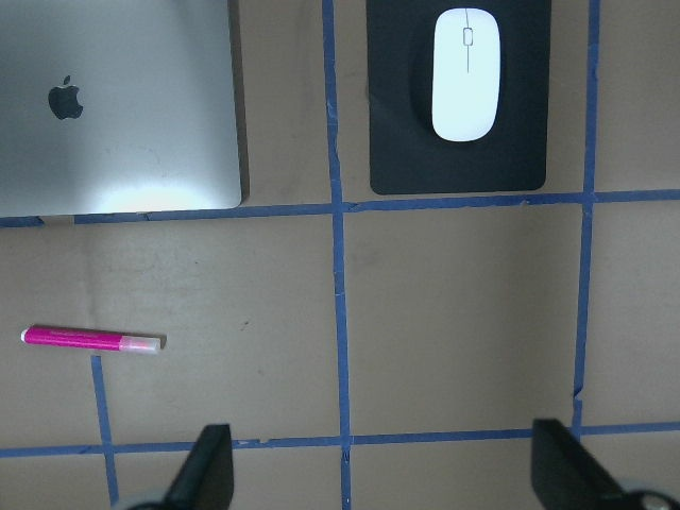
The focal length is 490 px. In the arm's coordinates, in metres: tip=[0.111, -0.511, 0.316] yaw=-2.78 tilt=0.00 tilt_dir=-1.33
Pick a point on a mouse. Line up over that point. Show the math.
Mouse: pixel (465, 68)
Where the gripper would land: (355, 278)
Gap right in the picture ≈ 0.098 m
Gap up in the picture ≈ 0.186 m
Picture right, in the arm's axes = (cos(yaw), sin(yaw)) = (cos(-2.78), sin(-2.78)) = (-0.935, -0.354)
Picture up, in the arm's axes = (-sin(yaw), cos(yaw)) = (0.354, -0.935)
Move = gap right × picture right + gap up × picture up = 0.098 × (-0.935, -0.354) + 0.186 × (0.354, -0.935) = (-0.026, -0.209) m
Target = tip + move = (0.111, -0.511) + (-0.026, -0.209) = (0.085, -0.720) m
Length of the move = √((-0.026)² + (-0.209)²) = 0.211 m
Already lined up (within 0.02 m)? 0.211 ≥ 0.02, so no
